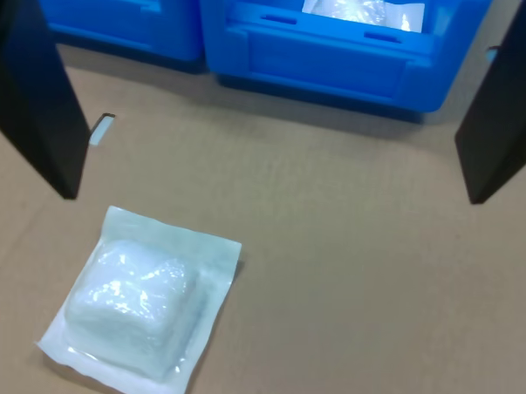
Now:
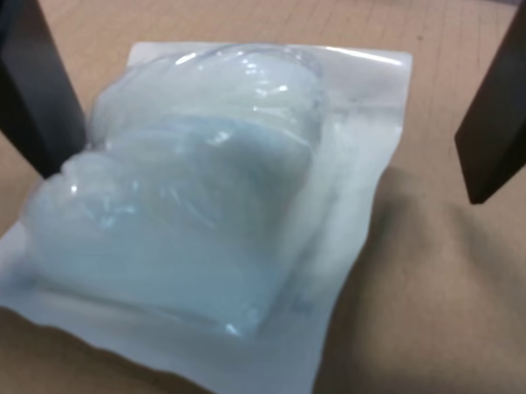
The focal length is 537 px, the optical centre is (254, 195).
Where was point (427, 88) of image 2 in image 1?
[265, 206]
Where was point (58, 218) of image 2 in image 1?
[75, 321]
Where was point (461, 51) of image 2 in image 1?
[292, 175]
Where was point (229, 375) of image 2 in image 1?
[142, 375]
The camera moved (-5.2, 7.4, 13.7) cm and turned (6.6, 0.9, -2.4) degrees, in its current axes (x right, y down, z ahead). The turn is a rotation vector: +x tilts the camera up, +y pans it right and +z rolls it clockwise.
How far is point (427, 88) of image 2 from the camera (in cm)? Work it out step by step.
Match in image 1: (265, 206)
Lens distortion: small
Without the rotation = (265, 206) rotated by (-6.6, -0.9, 2.4) degrees = (255, 269)
Shift in y = 269 − 88 = 181 px
Pixels from centre = 269 − 195 = 74 px
Depth = (focal length × move down − pixels from centre × move ahead) / shift = (537 × 7.4 − 74 × 13.7) / 181 = (3973.8 − 1013.8) / 181 = 2960 / 181 = 16.4 cm
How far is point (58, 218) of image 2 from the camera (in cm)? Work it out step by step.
Match in image 1: (75, 321)
Lens distortion: small
Without the rotation = (75, 321) rotated by (-6.6, -0.9, 2.4) degrees = (53, 381)
Shift in y = 381 − 218 = 163 px
Pixels from centre = 381 − 195 = 186 px
Depth = (focal length × move down − pixels from centre × move ahead) / shift = (537 × 7.4 − 186 × 13.7) / 163 = (3973.8 − 2548.2) / 163 = 1425.6 / 163 = 8.7 cm
